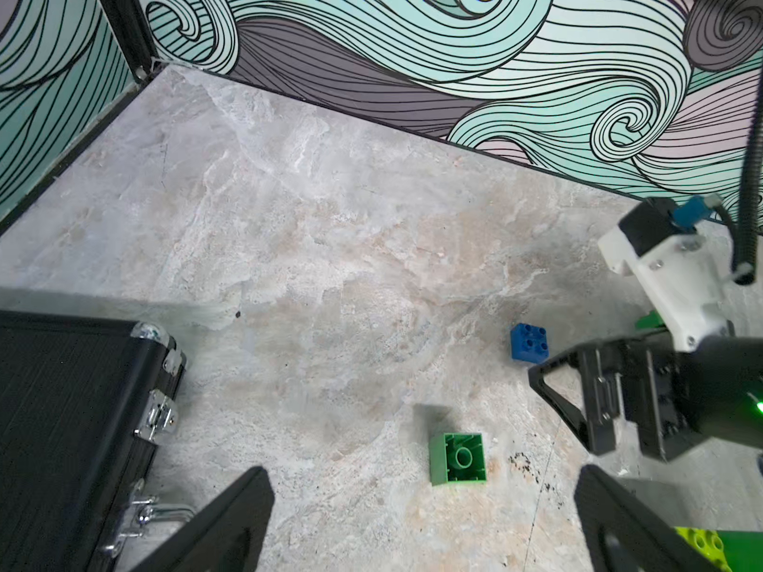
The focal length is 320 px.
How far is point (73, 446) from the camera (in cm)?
17.1
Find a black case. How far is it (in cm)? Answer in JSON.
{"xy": [65, 376], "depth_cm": 18.5}
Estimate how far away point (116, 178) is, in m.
0.334
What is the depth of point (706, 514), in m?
0.312
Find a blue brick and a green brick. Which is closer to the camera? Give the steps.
Blue brick: at (526, 336), depth ≈ 34.2 cm
Green brick: at (456, 449), depth ≈ 24.9 cm
Depths: 24.9 < 34.2
Answer: green brick
